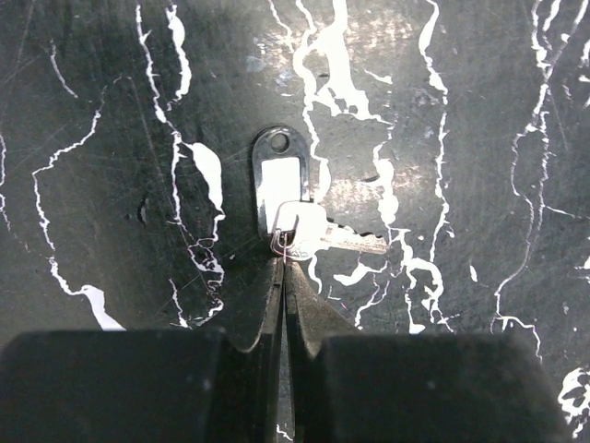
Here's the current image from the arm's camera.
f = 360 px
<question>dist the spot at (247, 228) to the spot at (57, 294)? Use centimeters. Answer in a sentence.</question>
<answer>Measured in 3D, the distance from the spot at (247, 228) to the spot at (57, 294) is 8.2 cm.</answer>
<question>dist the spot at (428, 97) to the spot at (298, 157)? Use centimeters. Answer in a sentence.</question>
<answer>Measured in 3D, the distance from the spot at (428, 97) to the spot at (298, 157) is 5.5 cm.</answer>
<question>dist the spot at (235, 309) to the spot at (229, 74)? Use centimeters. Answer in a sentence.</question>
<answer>Measured in 3D, the distance from the spot at (235, 309) to the spot at (229, 74) is 8.0 cm.</answer>
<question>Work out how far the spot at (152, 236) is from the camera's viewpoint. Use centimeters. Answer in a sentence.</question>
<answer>From the lens, the spot at (152, 236) is about 14.2 cm away.</answer>
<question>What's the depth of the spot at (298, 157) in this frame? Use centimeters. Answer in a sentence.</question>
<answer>The estimated depth of the spot at (298, 157) from the camera is 13.9 cm.</answer>
